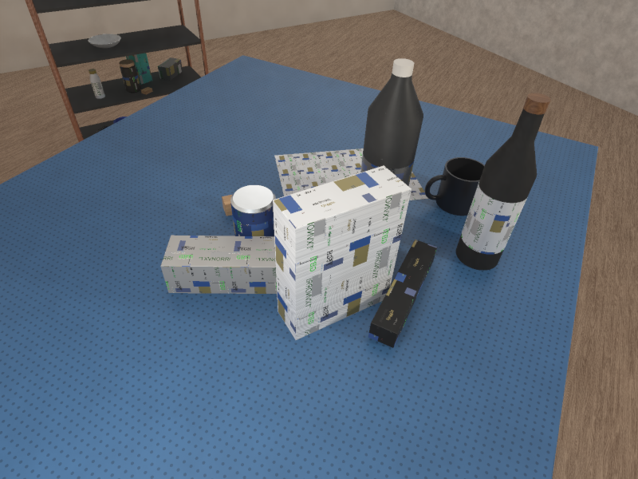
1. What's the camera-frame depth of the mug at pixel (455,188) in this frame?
84.7 cm
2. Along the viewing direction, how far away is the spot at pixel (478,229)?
72.6 cm
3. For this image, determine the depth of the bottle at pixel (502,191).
66.2 cm
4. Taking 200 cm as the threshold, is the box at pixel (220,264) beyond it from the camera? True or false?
false
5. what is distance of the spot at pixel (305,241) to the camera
52.7 cm
